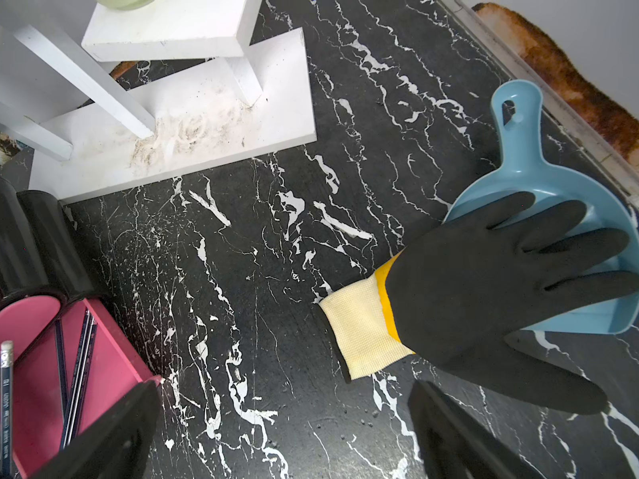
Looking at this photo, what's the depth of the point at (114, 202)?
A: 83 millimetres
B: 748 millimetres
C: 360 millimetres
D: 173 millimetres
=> C
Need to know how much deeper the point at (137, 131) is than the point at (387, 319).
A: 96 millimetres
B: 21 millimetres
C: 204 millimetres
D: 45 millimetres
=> A
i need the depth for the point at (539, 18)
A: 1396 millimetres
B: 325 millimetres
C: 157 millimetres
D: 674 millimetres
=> B
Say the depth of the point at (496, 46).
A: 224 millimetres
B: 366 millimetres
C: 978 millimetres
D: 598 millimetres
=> B
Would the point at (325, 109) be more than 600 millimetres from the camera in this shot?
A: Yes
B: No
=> B
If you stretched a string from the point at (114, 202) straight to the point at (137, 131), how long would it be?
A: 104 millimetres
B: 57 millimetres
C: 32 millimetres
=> A
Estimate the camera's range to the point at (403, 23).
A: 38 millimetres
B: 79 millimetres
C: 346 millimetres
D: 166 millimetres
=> C
